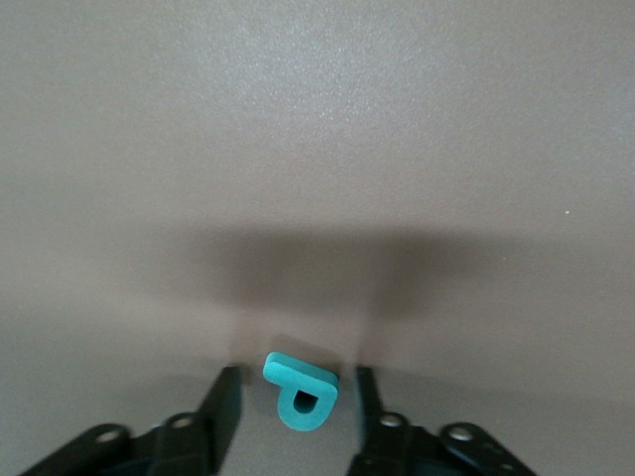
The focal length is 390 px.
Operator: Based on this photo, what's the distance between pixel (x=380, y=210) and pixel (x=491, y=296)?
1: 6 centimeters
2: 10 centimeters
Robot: 1
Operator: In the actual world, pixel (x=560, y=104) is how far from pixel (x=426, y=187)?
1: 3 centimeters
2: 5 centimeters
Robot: 2
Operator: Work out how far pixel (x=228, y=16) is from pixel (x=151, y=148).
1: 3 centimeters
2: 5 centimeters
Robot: 2
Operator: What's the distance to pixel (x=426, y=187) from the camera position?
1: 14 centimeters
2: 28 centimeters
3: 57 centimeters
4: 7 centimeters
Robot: 1
